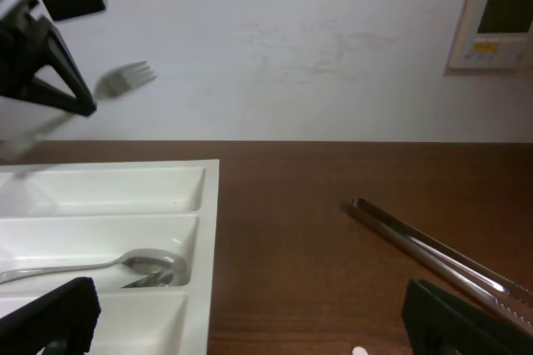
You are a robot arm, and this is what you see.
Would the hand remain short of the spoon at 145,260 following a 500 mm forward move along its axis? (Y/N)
N.
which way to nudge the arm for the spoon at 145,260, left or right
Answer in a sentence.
To line up with the spoon at 145,260, the gripper must shift left.
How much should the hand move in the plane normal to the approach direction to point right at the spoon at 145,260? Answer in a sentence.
To center the spoon at 145,260 on the tool axis, the gripper moves 106 mm to the left and 145 mm down.
